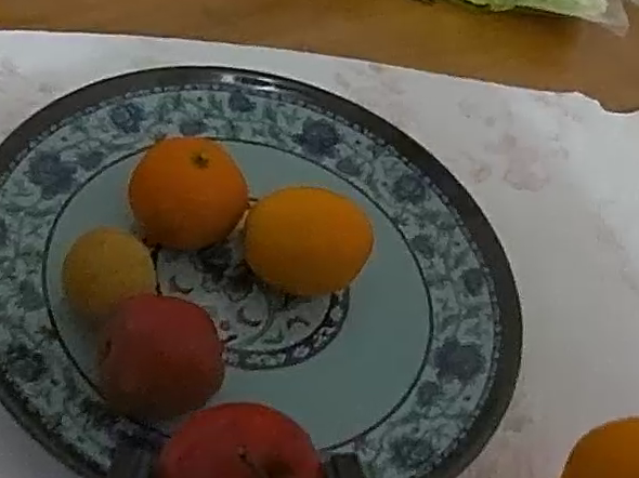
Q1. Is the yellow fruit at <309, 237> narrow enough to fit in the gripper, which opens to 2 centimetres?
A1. nope

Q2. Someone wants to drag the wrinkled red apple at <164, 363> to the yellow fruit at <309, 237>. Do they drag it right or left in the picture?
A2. right

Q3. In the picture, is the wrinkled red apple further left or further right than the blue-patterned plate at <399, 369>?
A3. left

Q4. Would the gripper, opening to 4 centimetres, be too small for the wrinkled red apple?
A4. nope

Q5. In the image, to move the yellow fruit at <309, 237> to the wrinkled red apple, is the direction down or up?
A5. down

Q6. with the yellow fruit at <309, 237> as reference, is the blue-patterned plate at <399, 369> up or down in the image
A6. down

